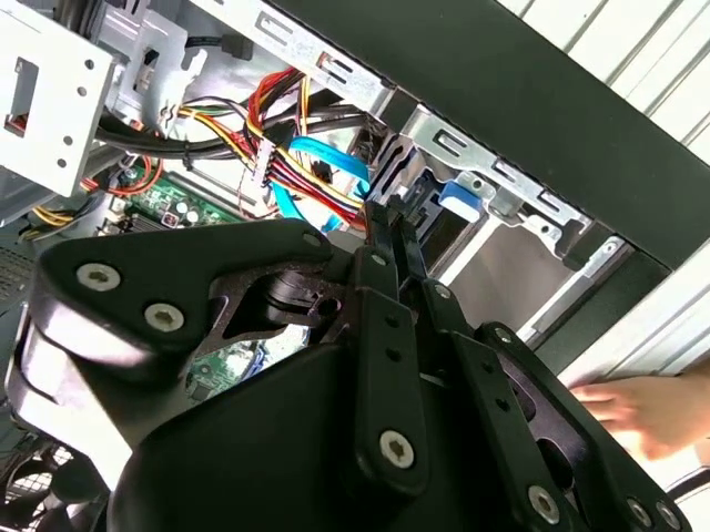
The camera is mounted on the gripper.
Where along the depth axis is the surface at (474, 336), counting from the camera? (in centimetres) Somewhere near 12.3 cm.
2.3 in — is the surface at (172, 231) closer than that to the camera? nope
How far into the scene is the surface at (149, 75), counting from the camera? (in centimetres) That's 24.6 cm.
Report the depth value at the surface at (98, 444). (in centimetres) Roughly 6.7 cm.
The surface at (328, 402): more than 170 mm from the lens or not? nope
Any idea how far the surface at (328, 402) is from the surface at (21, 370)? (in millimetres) Straight line: 54 mm.
